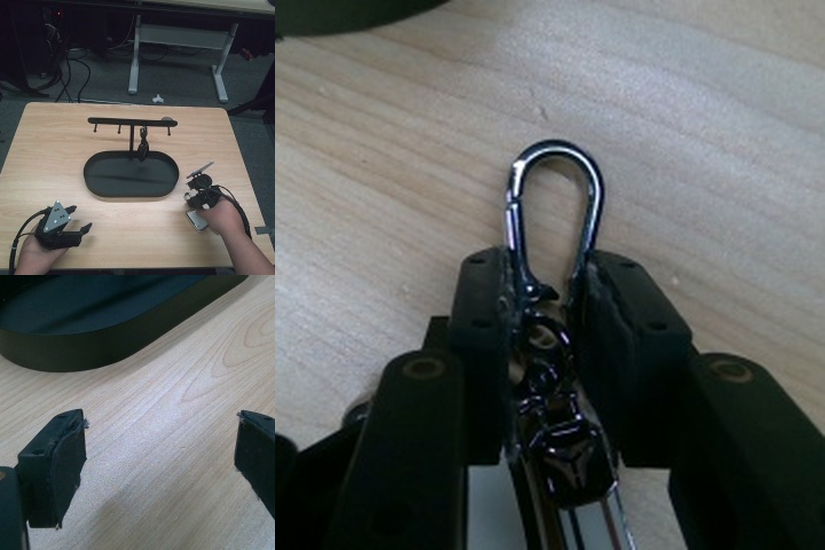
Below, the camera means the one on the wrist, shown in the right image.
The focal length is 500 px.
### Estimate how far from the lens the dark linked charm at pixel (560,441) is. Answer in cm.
roughly 8.8 centimeters

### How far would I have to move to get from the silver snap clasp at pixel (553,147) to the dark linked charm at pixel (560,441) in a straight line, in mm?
roughly 60 millimeters

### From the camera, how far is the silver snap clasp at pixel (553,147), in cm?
roughly 10.8 centimeters

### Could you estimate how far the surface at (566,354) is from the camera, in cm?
roughly 9.2 centimeters

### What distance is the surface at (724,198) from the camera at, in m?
roughly 0.114 meters

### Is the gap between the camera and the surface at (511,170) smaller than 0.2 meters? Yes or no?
yes

